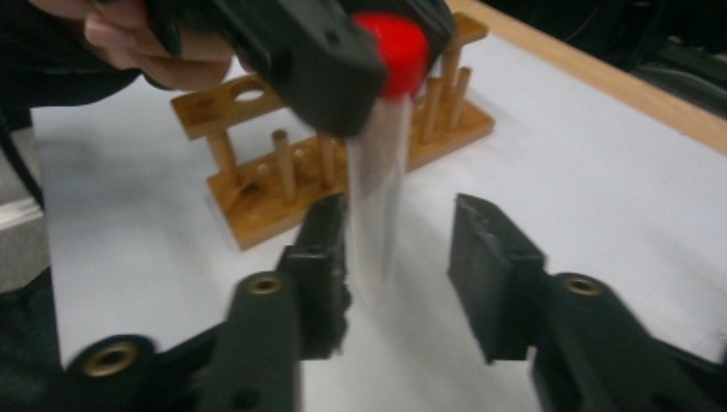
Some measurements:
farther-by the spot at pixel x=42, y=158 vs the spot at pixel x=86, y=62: 135 mm
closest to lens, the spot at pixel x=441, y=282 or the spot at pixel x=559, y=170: The spot at pixel x=441, y=282
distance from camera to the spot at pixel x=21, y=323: 271 mm
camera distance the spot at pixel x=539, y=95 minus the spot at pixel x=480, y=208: 287 mm
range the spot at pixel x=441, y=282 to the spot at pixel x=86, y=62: 229 mm
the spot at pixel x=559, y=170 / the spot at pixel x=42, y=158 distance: 439 mm
